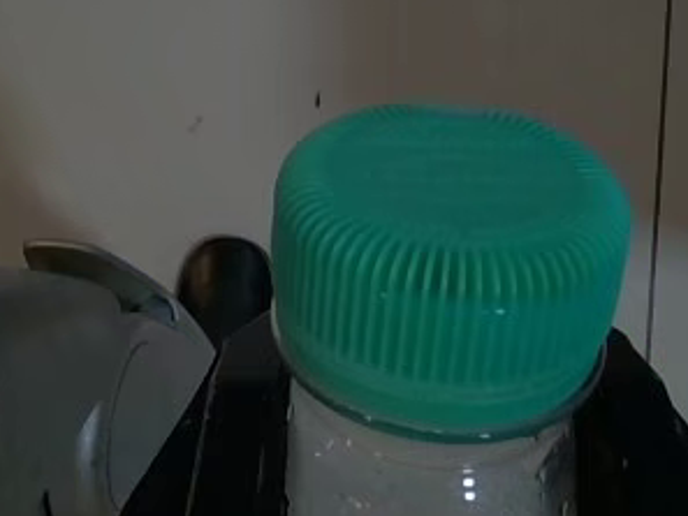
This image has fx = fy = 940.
**Depth of the spot at pixel (510, 186) from the viewer (cm)?**
7.3 centimetres

**Please tell me the depth of the spot at pixel (123, 207) as seen from the camera. I need it in cm.**
66.7 centimetres

**Could you estimate how far the green cap at (448, 297) is from the camera (cm)?**
6.6 centimetres

**Estimate, in the real 3D scene, the distance from the spot at pixel (612, 429) to the green cap at (448, 297). I need it in cm.**
2.5 centimetres

**What is the Euclidean distance between the spot at pixel (123, 207) and the spot at pixel (584, 380) (cm)?**
61.7 centimetres

**What's the as-the-crow-flies distance from the spot at pixel (510, 186) to the spot at pixel (406, 394) (cm)?**
1.8 centimetres

**What's the camera depth reading for the spot at pixel (612, 429) (cm)?**
8.1 centimetres

